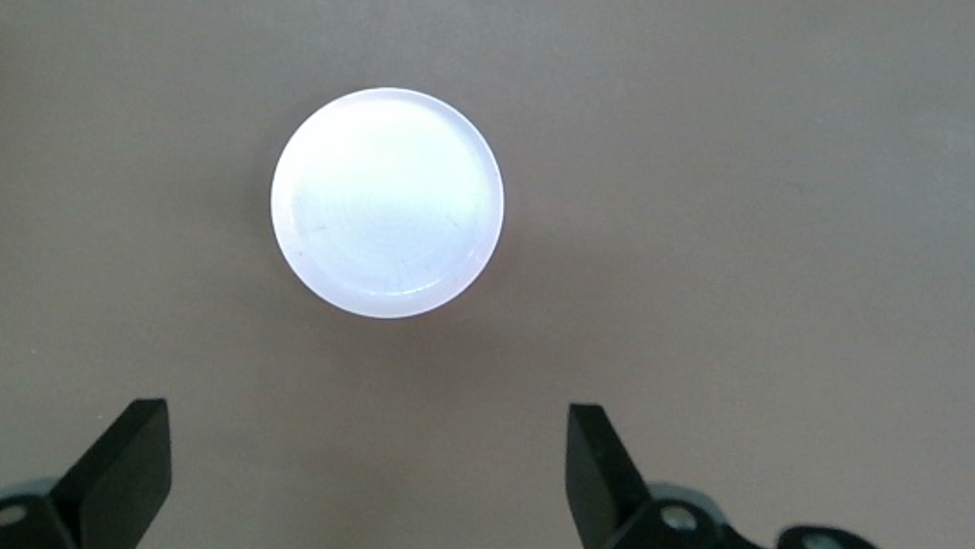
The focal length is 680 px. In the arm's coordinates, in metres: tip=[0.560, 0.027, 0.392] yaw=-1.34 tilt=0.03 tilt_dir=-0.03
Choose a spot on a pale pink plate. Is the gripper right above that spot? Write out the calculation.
Pale pink plate: pixel (387, 201)
Going straight down, the gripper lands at: (398, 205)
Offset right in the image ≈ -0.010 m
Offset up in the image ≈ 0.003 m
Image right, in the arm's axes = (cos(yaw), sin(yaw)) = (cos(-1.34), sin(-1.34)) = (0.229, -0.973)
Image up, in the arm's axes = (-sin(yaw), cos(yaw)) = (0.973, 0.229)
Move = offset right × image right + offset up × image up = -0.010 × (0.229, -0.973) + 0.003 × (0.973, 0.229) = (0.001, 0.010) m
New position = tip + move = (0.560, 0.027) + (0.001, 0.010) = (0.561, 0.037) m
Distance to move = √(0.001² + 0.010²) = 0.010 m
Lined up (within 0.02 m)? 0.010 < 0.02, so yes
